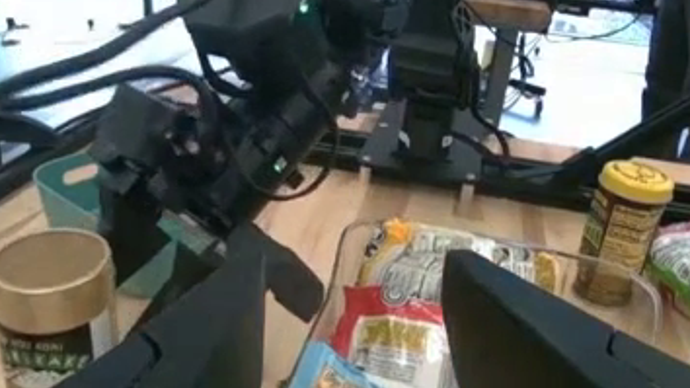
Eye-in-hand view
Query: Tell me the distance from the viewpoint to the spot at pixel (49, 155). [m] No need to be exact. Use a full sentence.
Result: Looking through the camera, the spot at pixel (49, 155) is about 0.63 m away.
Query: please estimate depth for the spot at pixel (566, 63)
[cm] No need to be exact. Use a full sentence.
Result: The z-distance from the camera to the spot at pixel (566, 63) is 413 cm.
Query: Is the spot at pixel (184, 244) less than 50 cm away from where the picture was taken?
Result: Yes
